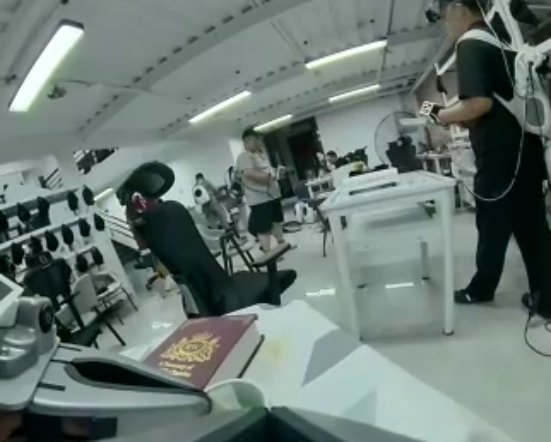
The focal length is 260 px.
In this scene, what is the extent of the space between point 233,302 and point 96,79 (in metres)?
3.381

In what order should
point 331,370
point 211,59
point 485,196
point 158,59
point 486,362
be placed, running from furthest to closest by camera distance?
point 211,59 → point 158,59 → point 485,196 → point 486,362 → point 331,370

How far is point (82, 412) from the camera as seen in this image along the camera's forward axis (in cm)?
8.0

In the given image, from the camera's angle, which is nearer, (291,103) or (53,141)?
(53,141)

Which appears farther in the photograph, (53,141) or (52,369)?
(53,141)

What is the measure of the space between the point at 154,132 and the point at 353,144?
381.0cm

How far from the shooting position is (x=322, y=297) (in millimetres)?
2009

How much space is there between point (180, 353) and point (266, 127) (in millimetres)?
5056

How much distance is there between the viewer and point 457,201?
10.659ft

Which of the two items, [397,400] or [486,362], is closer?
[397,400]

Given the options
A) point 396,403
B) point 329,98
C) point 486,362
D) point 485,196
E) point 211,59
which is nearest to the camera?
point 396,403

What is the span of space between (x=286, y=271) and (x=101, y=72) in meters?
3.247

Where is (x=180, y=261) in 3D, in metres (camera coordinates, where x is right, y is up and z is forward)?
(-0.421, -0.167, 1.086)

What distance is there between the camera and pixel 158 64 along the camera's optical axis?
3.069m

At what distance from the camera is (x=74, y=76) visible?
2417mm

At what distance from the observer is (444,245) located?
1047 mm

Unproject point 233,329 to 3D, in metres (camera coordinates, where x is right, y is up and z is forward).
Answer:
(-0.058, -0.148, 0.328)

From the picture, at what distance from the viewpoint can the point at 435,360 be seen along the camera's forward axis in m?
0.993

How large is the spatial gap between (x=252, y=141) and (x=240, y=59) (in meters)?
1.806

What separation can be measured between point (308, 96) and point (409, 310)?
14.846 ft

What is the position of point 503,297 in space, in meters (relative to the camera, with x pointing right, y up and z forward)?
(1.425, -0.393, 1.239)

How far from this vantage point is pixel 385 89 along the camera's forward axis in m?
4.833

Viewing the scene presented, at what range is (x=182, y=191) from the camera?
4955 millimetres
